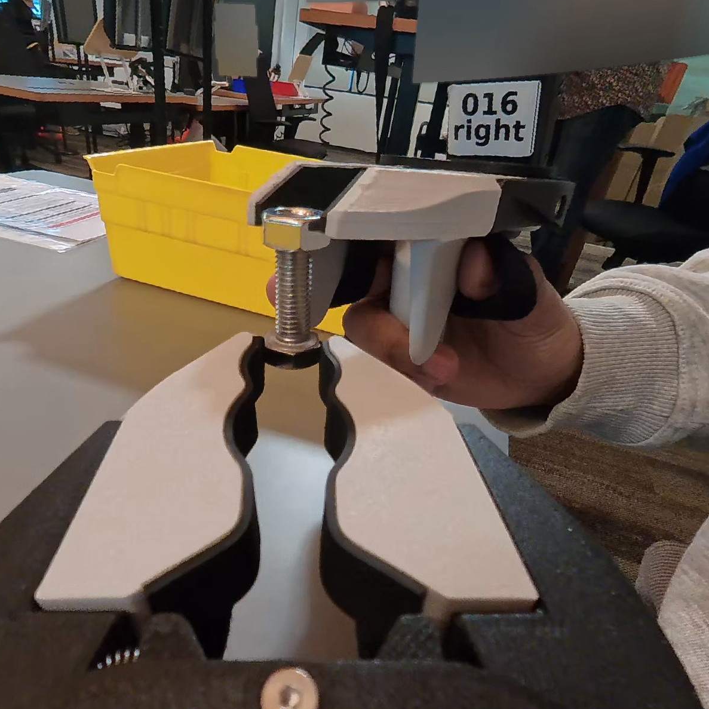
Does pixel (x=291, y=126) fall at a range of less than 2.5 m from the camera? Reply YES or NO.
NO

Depth order question: does pixel (x=46, y=103) come after pixel (x=565, y=578) going away from the camera? Reply YES or NO.
YES

Work out how far pixel (x=40, y=446) is from pixel (x=482, y=321). Reply in plain English.
Between pixel (x=40, y=446) and pixel (x=482, y=321), the distance is 0.229 m.

How far away from the viewer does pixel (x=291, y=352) sit? Reply in plain English.
The estimated depth of pixel (x=291, y=352) from the camera is 0.131 m.

Depth reading at pixel (x=482, y=321)? Reply in plain English.
From the look of it, pixel (x=482, y=321) is 0.223 m from the camera.

Judging from the image, how far is pixel (x=291, y=126) from pixel (x=565, y=578)? Reply in plain English.
Pixel (x=565, y=578) lies at a distance from pixel (x=291, y=126) of about 4.547 m.

Say whether pixel (x=27, y=31) sits closer to the lens than pixel (x=40, y=446) does. Reply YES or NO.
NO

Between pixel (x=46, y=103) and pixel (x=27, y=31), what's the distance? Reply in plain English.
Straight-line distance, pixel (x=46, y=103) to pixel (x=27, y=31): 1.838 m.

